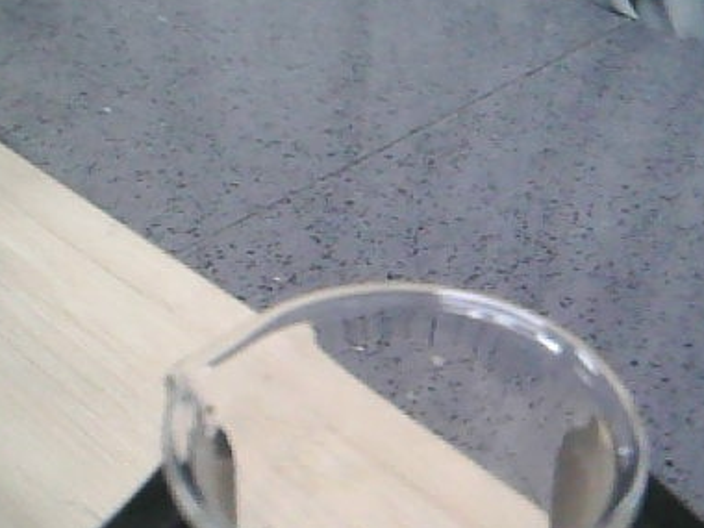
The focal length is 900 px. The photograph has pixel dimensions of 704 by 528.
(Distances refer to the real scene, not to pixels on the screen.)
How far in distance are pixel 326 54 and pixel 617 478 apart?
0.357m

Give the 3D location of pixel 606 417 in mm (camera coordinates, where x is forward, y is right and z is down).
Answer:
(104, 30, 18)

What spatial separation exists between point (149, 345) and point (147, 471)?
0.041m

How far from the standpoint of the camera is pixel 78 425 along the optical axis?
213 mm

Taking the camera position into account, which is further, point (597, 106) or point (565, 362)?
point (597, 106)

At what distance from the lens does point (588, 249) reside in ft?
1.025

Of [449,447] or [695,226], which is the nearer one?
[449,447]

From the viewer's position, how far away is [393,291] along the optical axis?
0.360 feet

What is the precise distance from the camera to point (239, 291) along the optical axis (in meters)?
0.284

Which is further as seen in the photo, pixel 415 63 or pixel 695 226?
pixel 415 63

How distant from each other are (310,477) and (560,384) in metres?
0.046

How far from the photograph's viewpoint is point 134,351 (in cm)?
23.3

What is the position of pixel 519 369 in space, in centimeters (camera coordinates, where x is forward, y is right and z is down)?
(10.8, 2.0, 1.3)

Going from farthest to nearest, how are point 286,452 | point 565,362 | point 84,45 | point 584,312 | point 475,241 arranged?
point 84,45 → point 475,241 → point 584,312 → point 286,452 → point 565,362

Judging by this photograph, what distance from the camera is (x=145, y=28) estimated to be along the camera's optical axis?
440 millimetres

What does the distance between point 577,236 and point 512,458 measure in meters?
0.214

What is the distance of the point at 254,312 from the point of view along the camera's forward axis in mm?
271

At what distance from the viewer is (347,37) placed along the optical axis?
44.8 centimetres

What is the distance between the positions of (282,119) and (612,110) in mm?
148

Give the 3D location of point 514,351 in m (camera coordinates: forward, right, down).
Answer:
(0.107, 0.019, 0.010)

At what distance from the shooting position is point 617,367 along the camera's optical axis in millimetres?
264

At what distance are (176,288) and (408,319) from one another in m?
0.154

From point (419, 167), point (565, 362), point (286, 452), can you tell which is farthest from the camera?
point (419, 167)
